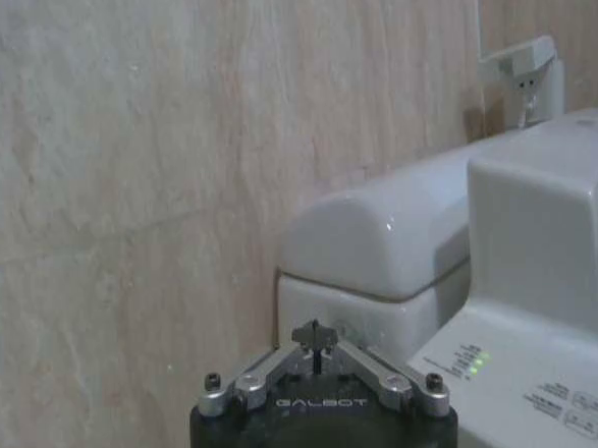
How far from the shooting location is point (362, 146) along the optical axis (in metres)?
0.47

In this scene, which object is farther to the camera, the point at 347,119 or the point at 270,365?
the point at 347,119

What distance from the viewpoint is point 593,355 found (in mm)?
159

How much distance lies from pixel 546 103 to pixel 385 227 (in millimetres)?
641

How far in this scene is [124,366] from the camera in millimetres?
266

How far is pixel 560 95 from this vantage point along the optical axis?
2.195 ft

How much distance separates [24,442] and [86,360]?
0.05 metres

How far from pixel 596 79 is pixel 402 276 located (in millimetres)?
691

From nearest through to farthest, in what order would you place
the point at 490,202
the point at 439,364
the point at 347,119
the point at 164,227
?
the point at 439,364 → the point at 490,202 → the point at 164,227 → the point at 347,119

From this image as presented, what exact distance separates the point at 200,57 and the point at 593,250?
0.32 m

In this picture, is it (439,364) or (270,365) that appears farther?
(439,364)

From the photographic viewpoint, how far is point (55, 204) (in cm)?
24.1

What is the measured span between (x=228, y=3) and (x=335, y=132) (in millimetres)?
175

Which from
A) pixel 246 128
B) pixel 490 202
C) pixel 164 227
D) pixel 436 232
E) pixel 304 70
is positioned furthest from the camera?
pixel 304 70

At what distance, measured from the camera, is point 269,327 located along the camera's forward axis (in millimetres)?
359

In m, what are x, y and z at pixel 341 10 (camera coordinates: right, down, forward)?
(0.058, -0.217, 0.452)

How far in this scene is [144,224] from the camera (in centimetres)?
28.0

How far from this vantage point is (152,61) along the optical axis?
11.36 inches

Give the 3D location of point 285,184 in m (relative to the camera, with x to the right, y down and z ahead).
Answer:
(-0.015, -0.033, 0.382)

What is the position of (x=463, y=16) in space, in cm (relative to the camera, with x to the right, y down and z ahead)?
(35.2, -33.4, 71.1)

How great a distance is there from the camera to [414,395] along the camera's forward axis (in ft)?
0.42

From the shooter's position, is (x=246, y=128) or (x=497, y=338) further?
(x=246, y=128)

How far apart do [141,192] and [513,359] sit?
0.28 meters
